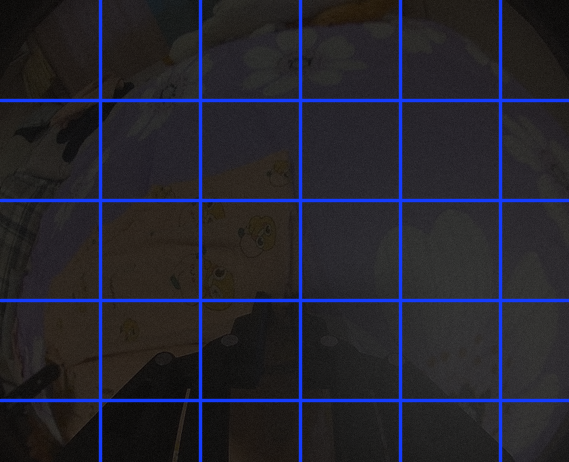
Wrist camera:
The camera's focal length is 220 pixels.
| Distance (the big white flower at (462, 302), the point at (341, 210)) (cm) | 10 |
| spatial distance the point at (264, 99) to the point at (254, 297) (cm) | 27 |
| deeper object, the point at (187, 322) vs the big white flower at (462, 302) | point at (187, 322) |
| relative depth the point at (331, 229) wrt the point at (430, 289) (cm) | 3 |
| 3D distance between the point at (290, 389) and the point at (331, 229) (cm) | 10 |
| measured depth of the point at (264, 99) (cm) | 26 |
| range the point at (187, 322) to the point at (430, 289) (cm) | 15 |
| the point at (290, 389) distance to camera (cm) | 9 |
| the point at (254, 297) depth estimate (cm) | 12 |
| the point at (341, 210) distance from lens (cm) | 14 |
